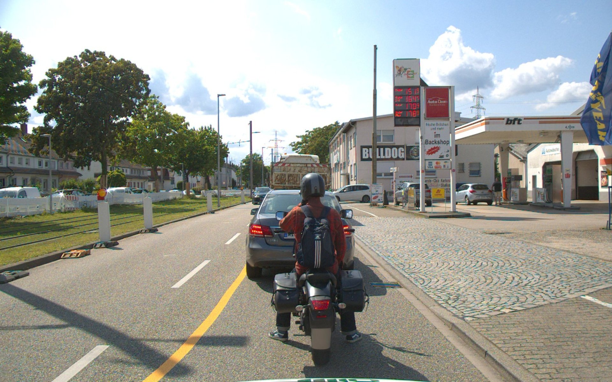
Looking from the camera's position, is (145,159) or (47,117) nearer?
(47,117)

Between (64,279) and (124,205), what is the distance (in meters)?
35.5

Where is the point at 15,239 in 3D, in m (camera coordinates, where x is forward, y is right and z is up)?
(16.81, -9.66, -1.60)

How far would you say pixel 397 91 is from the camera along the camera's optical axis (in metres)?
25.6

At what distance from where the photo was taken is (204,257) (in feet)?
37.4

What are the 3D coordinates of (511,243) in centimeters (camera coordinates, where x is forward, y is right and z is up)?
(1271, 495, -130)

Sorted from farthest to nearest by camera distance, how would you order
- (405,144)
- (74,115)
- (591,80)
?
(405,144), (74,115), (591,80)

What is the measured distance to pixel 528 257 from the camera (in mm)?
10177

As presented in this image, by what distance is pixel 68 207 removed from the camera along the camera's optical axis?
110 ft

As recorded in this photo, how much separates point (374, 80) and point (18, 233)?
2516cm

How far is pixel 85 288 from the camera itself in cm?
814

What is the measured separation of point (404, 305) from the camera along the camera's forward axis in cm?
686

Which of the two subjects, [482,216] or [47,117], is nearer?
[482,216]

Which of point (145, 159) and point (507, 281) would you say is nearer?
point (507, 281)

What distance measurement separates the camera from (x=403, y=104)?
25.6 m

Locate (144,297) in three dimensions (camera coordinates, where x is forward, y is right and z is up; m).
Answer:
(7.14, -2.31, -1.45)

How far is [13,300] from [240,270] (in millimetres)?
3680

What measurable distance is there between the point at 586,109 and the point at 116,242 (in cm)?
1545

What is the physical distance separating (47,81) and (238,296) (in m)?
39.0

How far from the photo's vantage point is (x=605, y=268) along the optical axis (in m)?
8.80

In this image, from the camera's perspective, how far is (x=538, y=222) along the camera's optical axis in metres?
19.6

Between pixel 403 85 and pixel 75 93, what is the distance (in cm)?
2539

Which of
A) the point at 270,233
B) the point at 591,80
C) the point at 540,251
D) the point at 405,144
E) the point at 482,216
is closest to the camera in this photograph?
the point at 270,233
